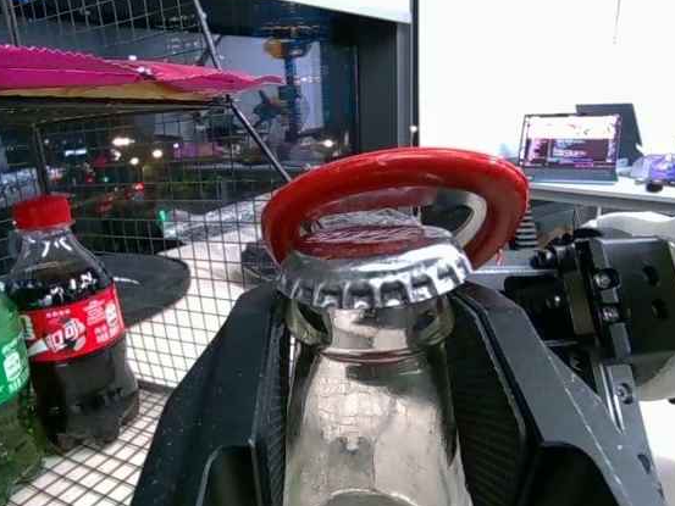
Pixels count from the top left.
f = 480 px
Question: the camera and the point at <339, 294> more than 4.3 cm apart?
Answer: yes

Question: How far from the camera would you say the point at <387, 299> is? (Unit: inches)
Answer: 2.7 in or so.

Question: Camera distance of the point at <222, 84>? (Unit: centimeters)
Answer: Roughly 22.5 cm from the viewpoint.

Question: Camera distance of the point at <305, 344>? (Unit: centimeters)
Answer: Around 7.8 cm.

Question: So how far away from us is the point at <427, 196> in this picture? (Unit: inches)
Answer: I'd estimate 3.2 in.

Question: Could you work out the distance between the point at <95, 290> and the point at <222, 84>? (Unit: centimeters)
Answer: 14.5 cm

